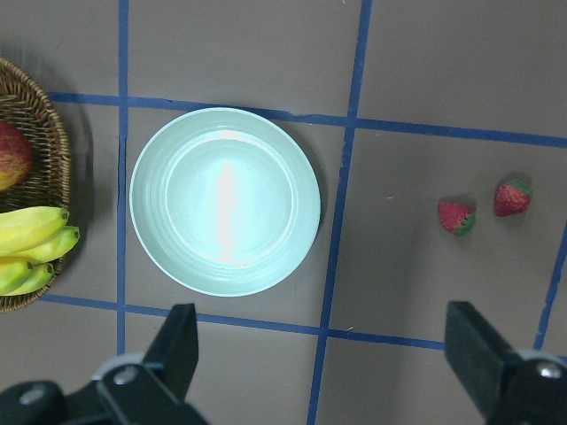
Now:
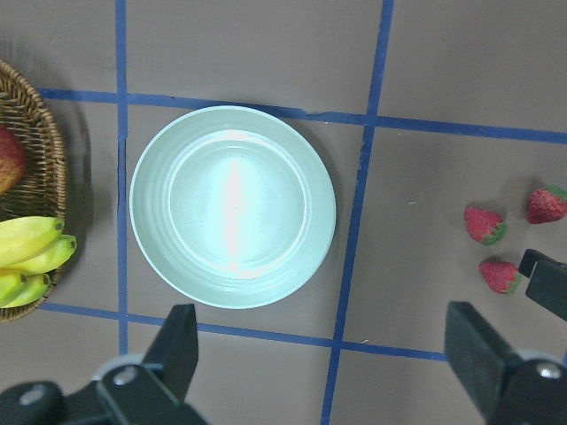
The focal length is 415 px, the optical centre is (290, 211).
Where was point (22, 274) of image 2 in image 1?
[28, 262]
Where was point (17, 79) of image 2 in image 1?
[27, 82]
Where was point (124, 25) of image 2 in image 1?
[127, 34]
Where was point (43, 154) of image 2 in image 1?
[49, 152]
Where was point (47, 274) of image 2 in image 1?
[51, 264]
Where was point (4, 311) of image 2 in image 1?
[9, 299]
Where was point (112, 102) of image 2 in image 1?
[113, 104]
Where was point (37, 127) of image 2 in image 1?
[44, 127]
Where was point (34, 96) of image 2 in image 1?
[42, 97]
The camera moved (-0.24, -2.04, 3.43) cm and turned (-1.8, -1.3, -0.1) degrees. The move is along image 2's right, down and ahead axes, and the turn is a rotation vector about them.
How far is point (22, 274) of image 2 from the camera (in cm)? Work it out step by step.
Same point in image 1: (28, 262)
Lens distortion: small
Without the rotation = (28, 262) rotated by (1.8, 1.3, 0.1) degrees = (42, 248)
Disparity in y = 248 - 274 = -26 px
Pixels from centre = 248 - 211 = 37 px
Depth = (focal length * move down - pixels from centre * move ahead) / disparity = (415 * (-2.04) - 37 * 3.43) / (-26) = (-846.6 - 126.91) / (-26) = -973.51 / (-26) = 37.4 cm
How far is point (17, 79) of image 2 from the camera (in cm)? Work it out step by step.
Same point in image 1: (27, 82)
Lens distortion: small
Without the rotation = (27, 82) rotated by (1.8, 1.3, 0.1) degrees = (38, 69)
Disparity in x = 38 - 17 = 21 px
Pixels from centre = 38 - 290 = -252 px
Depth = (focal length * move right - pixels from centre * move ahead) / disparity = (415 * (-0.24) - (-252) * 3.43) / 21 = (-99.6 - (-864.36)) / 21 = 764.76 / 21 = 36.4 cm
